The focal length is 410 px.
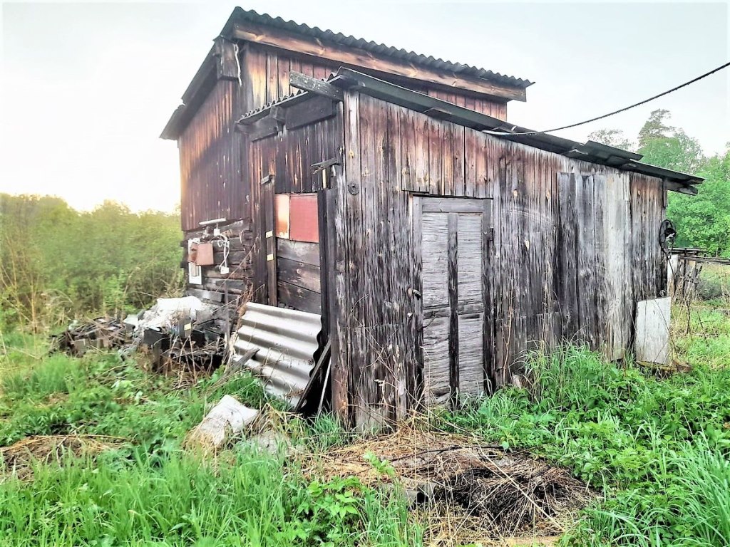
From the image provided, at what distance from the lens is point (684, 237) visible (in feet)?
70.0

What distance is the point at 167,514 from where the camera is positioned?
8.52ft

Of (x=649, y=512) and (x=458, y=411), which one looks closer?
(x=649, y=512)

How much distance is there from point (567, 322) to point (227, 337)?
199 inches

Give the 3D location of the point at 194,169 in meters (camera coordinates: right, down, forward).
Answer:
(-4.12, -2.52, 9.97)

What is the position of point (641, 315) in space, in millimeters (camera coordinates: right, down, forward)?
(4682, 707, 7000)

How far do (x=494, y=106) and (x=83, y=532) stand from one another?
10020 mm

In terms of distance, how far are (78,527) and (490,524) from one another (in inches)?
103

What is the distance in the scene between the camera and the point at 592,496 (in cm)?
309

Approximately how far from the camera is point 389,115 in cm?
427

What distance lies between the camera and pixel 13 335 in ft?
23.6

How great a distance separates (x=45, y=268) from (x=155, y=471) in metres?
9.19

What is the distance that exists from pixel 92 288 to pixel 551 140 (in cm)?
1114

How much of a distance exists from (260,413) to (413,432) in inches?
60.4

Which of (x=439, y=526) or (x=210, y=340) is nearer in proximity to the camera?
(x=439, y=526)

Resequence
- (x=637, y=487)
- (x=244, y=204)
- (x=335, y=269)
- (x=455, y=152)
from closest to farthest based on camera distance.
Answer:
(x=637, y=487) → (x=335, y=269) → (x=455, y=152) → (x=244, y=204)

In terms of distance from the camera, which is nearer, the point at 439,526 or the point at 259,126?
the point at 439,526

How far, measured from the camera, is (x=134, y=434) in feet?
12.5

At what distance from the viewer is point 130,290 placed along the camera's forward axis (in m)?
11.0

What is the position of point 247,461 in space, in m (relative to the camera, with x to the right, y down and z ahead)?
(-0.88, 1.40, 3.08)

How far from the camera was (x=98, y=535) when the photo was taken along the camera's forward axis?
95.4 inches

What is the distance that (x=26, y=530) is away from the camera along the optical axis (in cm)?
248

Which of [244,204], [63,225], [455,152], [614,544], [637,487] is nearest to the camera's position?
[614,544]
